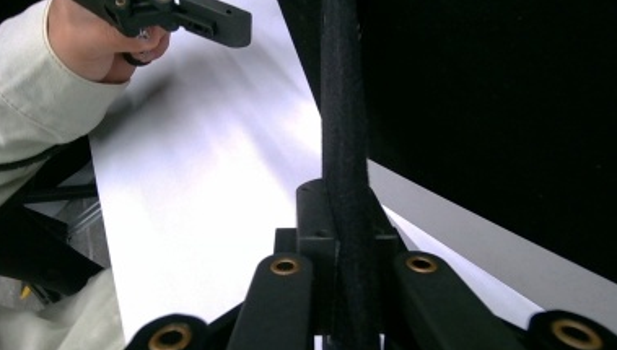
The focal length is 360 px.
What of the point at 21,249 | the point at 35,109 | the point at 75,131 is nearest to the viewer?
the point at 35,109

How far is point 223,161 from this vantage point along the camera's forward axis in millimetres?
259

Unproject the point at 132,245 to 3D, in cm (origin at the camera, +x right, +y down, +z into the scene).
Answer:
(-13.0, 5.2, 25.6)

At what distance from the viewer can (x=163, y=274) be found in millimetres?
232

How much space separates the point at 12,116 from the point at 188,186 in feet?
0.472

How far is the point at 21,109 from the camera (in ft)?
0.841

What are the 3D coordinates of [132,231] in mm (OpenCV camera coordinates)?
(-133, 43, 262)

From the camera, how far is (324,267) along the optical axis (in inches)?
2.96

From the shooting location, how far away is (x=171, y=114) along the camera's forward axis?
0.311 meters

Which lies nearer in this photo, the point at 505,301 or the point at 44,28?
the point at 505,301

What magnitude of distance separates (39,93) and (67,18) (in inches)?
2.38

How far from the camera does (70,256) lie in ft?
1.446

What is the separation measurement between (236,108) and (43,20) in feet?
0.471

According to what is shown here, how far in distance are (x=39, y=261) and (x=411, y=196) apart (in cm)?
44.7

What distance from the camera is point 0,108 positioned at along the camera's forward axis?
25.6 cm

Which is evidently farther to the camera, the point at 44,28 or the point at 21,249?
the point at 21,249

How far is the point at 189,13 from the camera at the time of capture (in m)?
0.202
